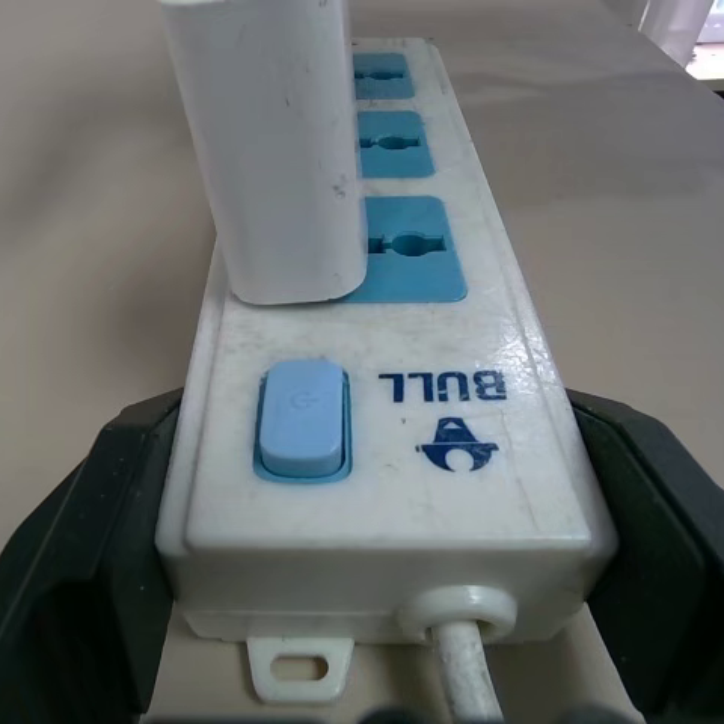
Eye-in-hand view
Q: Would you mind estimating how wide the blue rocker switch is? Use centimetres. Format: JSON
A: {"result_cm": 1.3}
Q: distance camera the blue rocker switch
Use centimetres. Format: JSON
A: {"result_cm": 8.1}
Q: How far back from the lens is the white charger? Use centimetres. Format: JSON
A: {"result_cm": 8.0}
